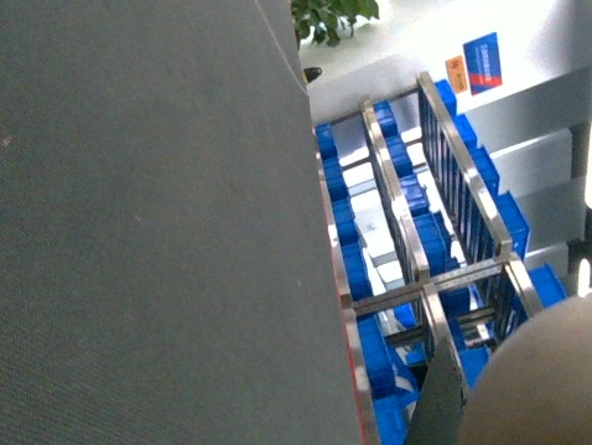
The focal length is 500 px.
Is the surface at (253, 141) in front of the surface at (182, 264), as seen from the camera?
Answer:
No
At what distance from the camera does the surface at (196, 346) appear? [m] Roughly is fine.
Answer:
Looks like 0.44 m.
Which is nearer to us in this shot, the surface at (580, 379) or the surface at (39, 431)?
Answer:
The closer one is the surface at (580, 379).
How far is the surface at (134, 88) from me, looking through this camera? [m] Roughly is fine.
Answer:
Roughly 0.50 m.
